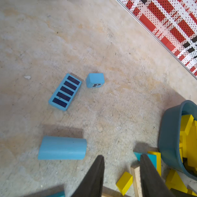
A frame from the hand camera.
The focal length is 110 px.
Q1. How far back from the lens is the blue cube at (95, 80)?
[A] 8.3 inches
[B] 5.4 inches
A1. [A]

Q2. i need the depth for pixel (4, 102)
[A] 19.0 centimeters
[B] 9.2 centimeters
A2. [A]

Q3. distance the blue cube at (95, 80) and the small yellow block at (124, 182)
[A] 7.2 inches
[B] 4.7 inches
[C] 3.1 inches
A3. [A]

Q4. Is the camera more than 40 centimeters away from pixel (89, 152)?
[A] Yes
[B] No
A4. [B]

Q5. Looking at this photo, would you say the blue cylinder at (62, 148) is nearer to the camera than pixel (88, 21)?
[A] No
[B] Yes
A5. [B]

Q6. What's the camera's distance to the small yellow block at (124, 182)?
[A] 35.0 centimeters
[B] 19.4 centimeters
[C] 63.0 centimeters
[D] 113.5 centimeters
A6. [B]

